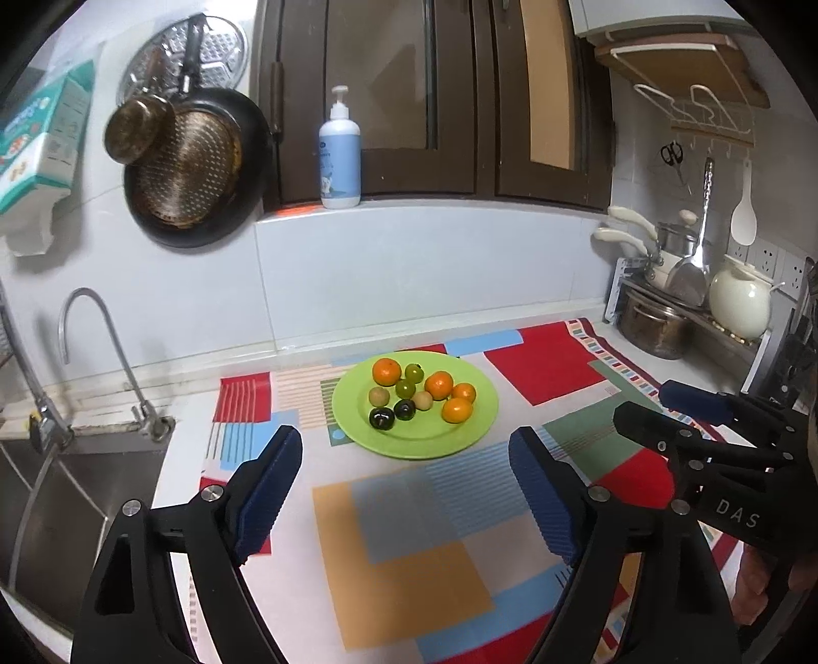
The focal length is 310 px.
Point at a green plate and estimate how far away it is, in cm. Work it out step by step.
Position in the image: (424, 436)
Edge pixels: (332, 405), (498, 405)
Size in the image = 498 − 332 = 166 px
Actual size ≈ 21.3 cm
Distance from the camera = focal length × actual size / size in the image = 310 × 21.3 / 166 = 39.8 cm
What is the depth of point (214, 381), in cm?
43.6
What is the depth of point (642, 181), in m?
0.50
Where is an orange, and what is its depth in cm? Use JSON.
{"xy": [438, 383], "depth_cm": 40.4}
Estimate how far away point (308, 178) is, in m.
0.41
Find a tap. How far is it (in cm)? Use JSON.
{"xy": [157, 427], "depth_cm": 35.5}
